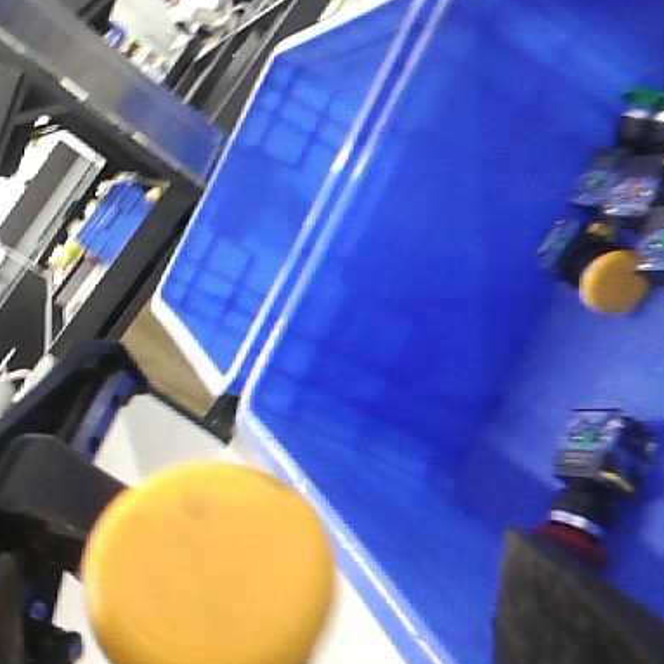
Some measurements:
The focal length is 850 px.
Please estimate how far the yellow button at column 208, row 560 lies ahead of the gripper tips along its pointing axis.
0.006 meters
